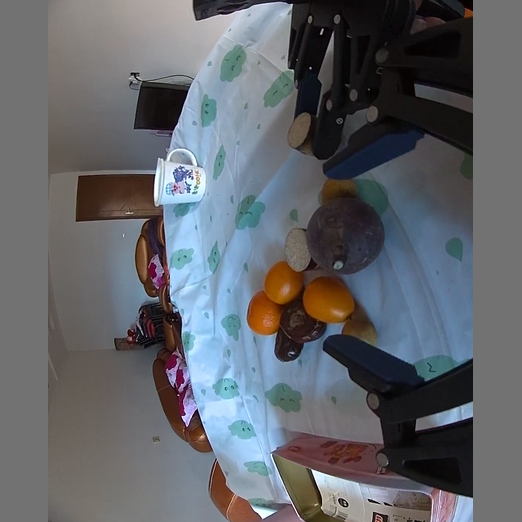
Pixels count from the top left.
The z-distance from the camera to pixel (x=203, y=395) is 389 mm.
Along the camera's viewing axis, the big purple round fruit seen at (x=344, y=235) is 117 mm out.
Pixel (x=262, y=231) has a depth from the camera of 266 mm.
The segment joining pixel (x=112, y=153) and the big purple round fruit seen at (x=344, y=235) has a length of 3979 mm.
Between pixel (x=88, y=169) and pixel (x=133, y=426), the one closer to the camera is pixel (x=133, y=426).
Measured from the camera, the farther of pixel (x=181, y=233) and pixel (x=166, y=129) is pixel (x=166, y=129).
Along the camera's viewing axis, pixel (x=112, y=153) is 2795 mm out.
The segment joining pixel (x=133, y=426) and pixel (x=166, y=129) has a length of 3535 mm.
